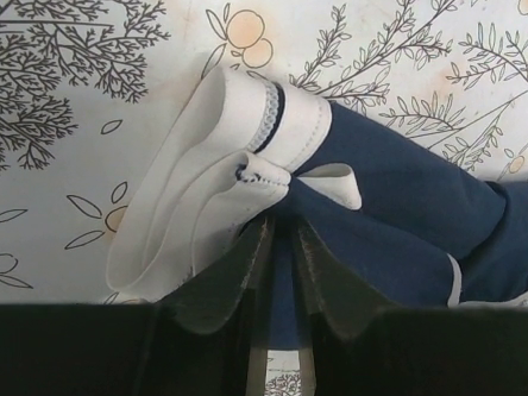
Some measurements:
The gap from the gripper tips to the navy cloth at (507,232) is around 119 millimetres.
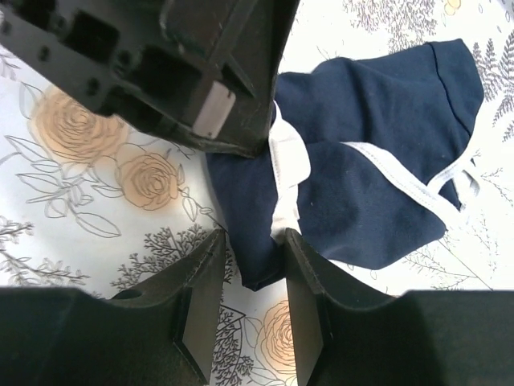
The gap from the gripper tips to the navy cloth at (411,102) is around 106 millimetres.
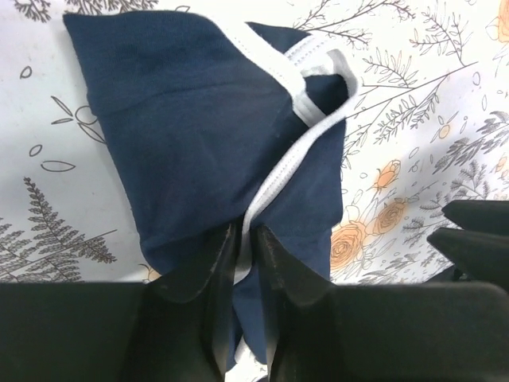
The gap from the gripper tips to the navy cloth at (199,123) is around 59 millimetres.
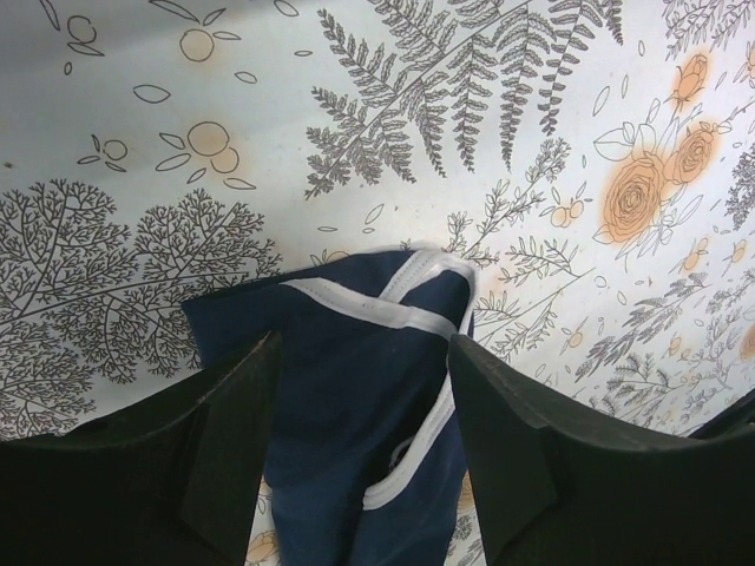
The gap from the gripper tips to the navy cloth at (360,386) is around 33 millimetres.
